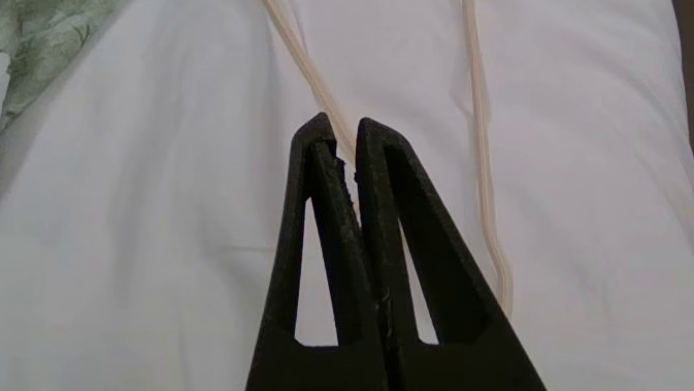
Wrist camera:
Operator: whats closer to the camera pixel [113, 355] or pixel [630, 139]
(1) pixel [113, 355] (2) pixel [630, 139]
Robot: 1
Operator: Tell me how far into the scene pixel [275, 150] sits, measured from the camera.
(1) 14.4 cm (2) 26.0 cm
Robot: 2
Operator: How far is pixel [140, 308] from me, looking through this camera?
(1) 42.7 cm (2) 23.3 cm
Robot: 2
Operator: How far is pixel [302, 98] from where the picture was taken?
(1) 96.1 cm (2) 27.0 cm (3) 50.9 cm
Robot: 2
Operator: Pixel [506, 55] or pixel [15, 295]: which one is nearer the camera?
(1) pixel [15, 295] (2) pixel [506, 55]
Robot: 1
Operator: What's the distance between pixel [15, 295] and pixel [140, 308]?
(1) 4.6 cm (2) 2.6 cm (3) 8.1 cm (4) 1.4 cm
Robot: 1
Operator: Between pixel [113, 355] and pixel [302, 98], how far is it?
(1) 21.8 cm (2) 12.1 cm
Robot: 2
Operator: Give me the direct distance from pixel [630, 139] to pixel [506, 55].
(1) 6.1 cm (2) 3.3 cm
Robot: 1
